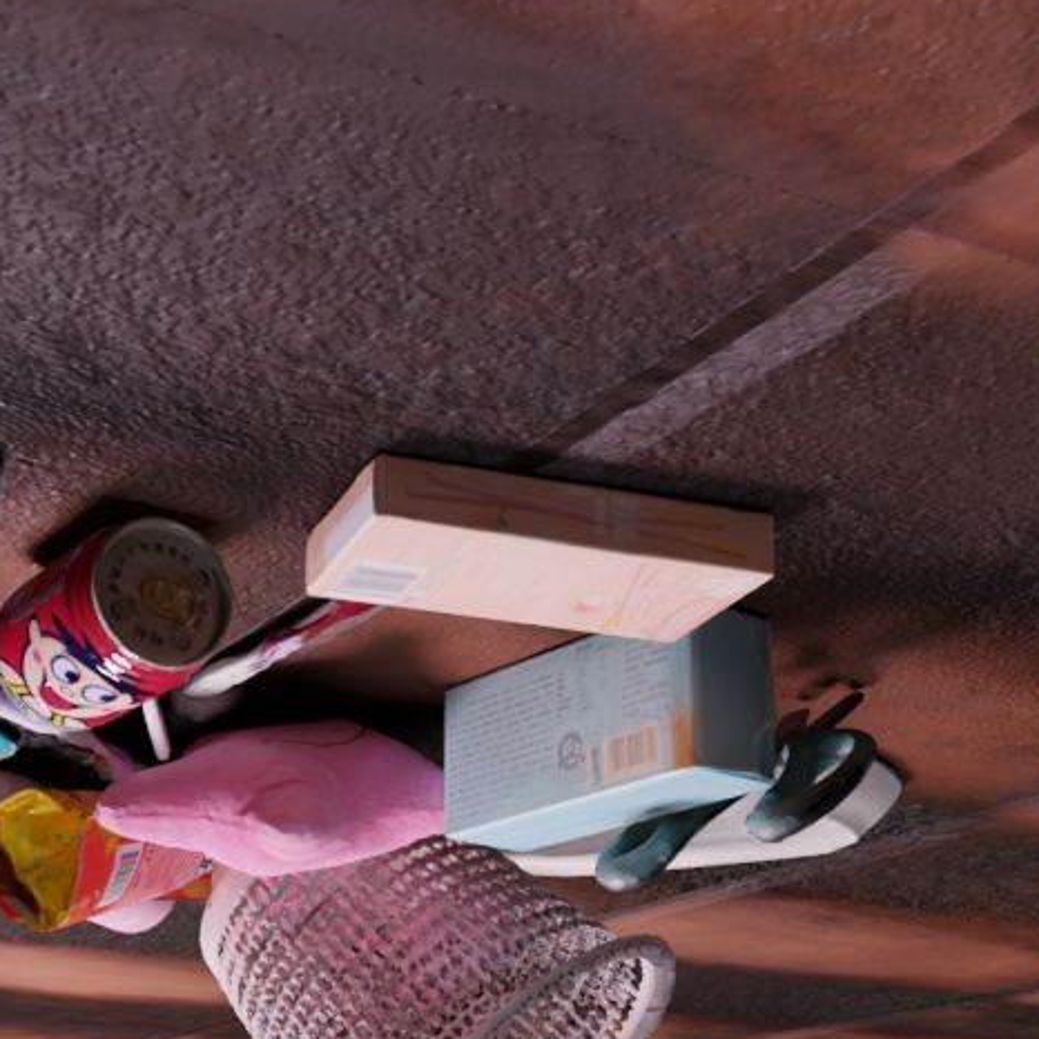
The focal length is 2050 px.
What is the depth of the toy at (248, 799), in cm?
101.5
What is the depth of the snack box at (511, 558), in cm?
76.9
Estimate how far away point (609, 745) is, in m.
0.891
